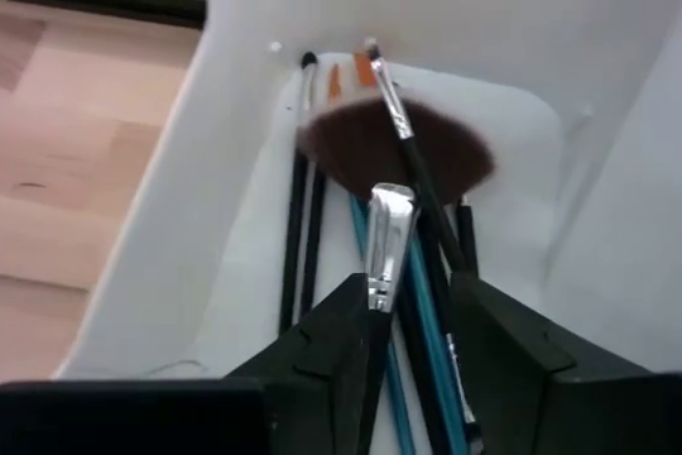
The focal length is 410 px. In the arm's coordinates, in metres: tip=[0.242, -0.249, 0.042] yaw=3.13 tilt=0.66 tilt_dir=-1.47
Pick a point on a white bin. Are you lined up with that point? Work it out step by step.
White bin: at (605, 206)
Where the gripper would land if lowered vertically: (416, 307)
Error right in the picture: about 0.060 m
Error up in the picture: about 0.030 m
Picture right, in the arm's axes = (cos(yaw), sin(yaw)) = (cos(3.13), sin(3.13)) = (-1.000, 0.012)
Picture up, in the arm's axes = (-sin(yaw), cos(yaw)) = (-0.012, -1.000)
Move = error right * picture right + error up * picture up = 0.060 * (-1.000, 0.012) + 0.030 * (-0.012, -1.000) = (-0.060, -0.029) m
Target = tip + move = (0.242, -0.249) + (-0.060, -0.029) = (0.182, -0.278) m
Distance to move = sqrt((-0.060)^2 + (-0.029)^2) = 0.067 m
Lined up (within 0.02 m)? 0.067 >= 0.02, so no
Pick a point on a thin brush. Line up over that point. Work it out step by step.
Thin brush: at (308, 58)
Where the gripper would land if lowered vertically: (416, 307)
Error right in the picture: about -0.044 m
Error up in the picture: about 0.107 m
Picture right, in the arm's axes = (cos(yaw), sin(yaw)) = (cos(3.13), sin(3.13)) = (-1.000, 0.012)
Picture up, in the arm's axes = (-sin(yaw), cos(yaw)) = (-0.012, -1.000)
Move = error right * picture right + error up * picture up = -0.044 * (-1.000, 0.012) + 0.107 * (-0.012, -1.000) = (0.043, -0.108) m
Target = tip + move = (0.242, -0.249) + (0.043, -0.108) = (0.285, -0.357) m
Distance to move = sqrt(0.043^2 + (-0.108)^2) = 0.116 m
Lined up before moving (within 0.02 m)? 0.116 >= 0.02, so no
